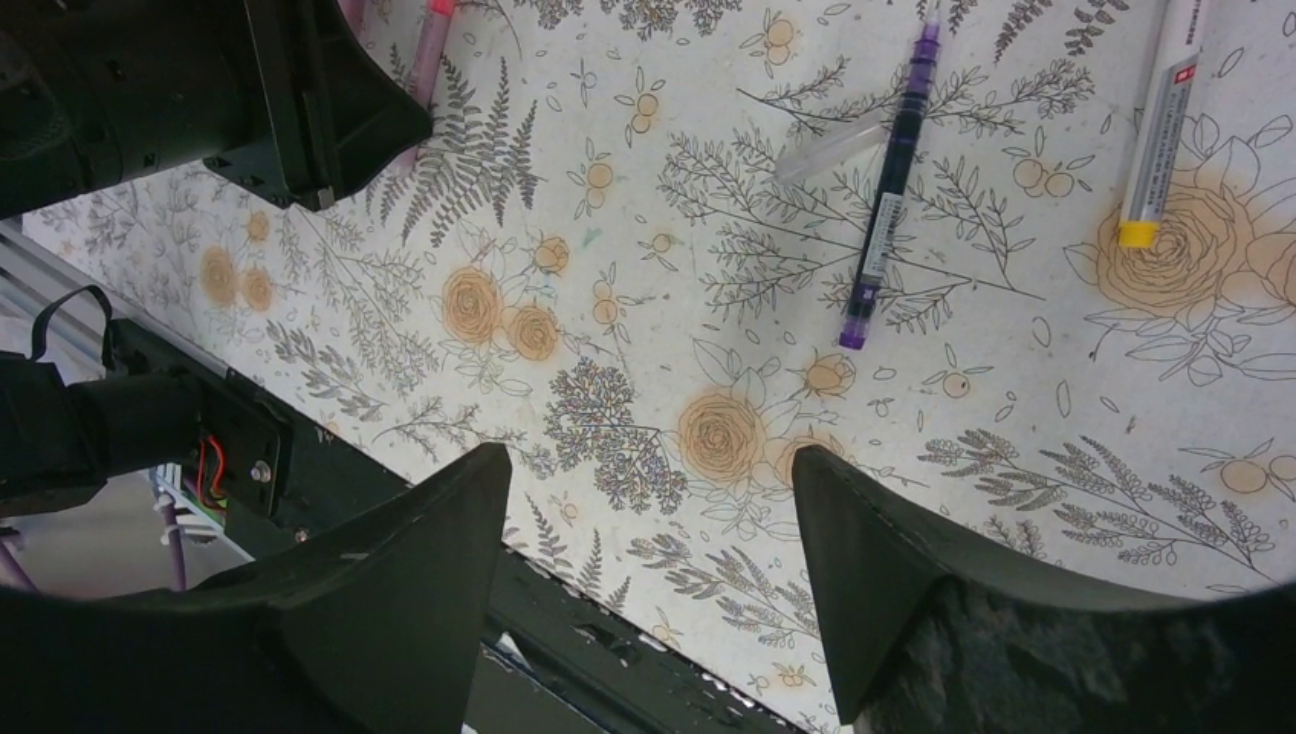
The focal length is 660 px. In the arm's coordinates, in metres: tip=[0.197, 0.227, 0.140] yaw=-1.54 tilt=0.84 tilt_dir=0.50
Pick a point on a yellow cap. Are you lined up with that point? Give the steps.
Yellow cap: pixel (1136, 230)
Going straight down, the gripper lands at: (805, 375)
Error right in the picture ≈ 0.106 m
Error up in the picture ≈ 0.053 m
Picture right, in the arm's axes = (cos(yaw), sin(yaw)) = (cos(-1.54), sin(-1.54)) = (0.031, -1.000)
Picture up, in the arm's axes = (-sin(yaw), cos(yaw)) = (1.000, 0.031)
Move = error right × picture right + error up × picture up = 0.106 × (0.031, -1.000) + 0.053 × (1.000, 0.031) = (0.056, -0.104) m
New position = tip + move = (0.197, 0.227) + (0.056, -0.104) = (0.253, 0.123) m
Length of the move = √(0.056² + (-0.104)²) = 0.118 m
Lined up (within 0.02 m)? 0.118 ≥ 0.02, so no
